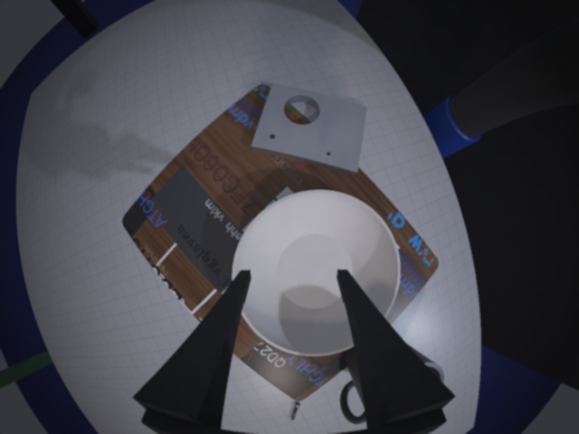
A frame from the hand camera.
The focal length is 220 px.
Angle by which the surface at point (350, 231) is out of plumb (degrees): 54°
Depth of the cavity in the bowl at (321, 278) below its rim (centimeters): 4.1 centimetres
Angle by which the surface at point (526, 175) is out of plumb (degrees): 0°
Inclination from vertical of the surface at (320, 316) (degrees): 58°
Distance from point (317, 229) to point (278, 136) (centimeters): 12.1 centimetres
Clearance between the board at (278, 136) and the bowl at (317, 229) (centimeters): 4.6 centimetres
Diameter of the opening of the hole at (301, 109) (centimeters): 4.6 centimetres
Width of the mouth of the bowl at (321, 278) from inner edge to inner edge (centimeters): 17.2 centimetres
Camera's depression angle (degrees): 85°
